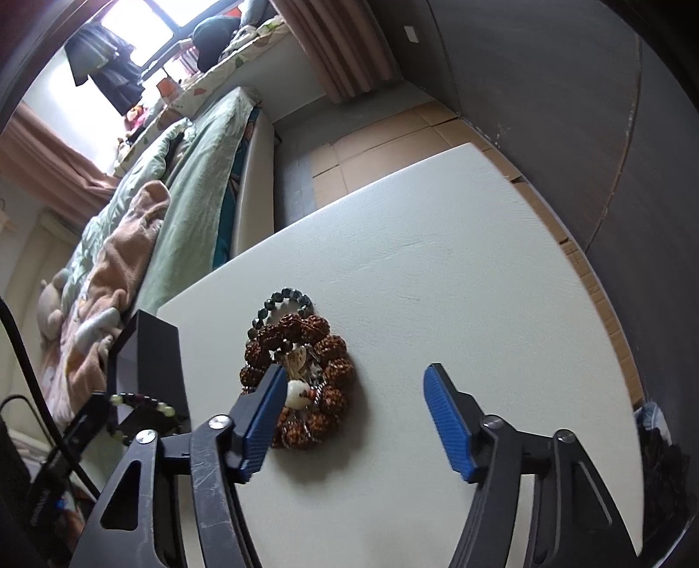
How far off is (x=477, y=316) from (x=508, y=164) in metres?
0.804

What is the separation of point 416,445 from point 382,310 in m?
0.087

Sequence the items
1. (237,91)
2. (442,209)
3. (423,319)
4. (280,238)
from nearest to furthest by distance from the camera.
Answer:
1. (423,319)
2. (442,209)
3. (280,238)
4. (237,91)

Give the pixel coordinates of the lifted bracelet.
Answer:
[144,400]

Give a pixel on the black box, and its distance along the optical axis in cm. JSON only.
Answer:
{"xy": [153, 358], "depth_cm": 20.7}

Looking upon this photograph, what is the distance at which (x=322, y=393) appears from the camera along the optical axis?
0.151 meters

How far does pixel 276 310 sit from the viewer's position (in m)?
0.213

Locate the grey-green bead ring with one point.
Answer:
[279, 306]

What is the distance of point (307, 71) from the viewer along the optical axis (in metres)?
1.075

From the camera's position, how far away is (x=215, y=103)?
0.990 meters

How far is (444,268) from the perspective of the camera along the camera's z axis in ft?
0.543

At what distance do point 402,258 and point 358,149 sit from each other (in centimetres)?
101.0

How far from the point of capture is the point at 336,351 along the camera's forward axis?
16.0cm

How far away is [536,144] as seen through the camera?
480 millimetres

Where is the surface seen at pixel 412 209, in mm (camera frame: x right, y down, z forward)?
(45, -69, 194)

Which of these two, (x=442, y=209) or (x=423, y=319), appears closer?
(x=423, y=319)

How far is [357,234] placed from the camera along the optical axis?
8.15 inches

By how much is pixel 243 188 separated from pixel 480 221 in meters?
0.744

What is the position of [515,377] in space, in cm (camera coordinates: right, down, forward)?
(8.7, 4.1, 12.2)

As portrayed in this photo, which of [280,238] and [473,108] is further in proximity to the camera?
[473,108]

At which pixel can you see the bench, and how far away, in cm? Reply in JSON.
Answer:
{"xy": [459, 261], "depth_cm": 16.2}
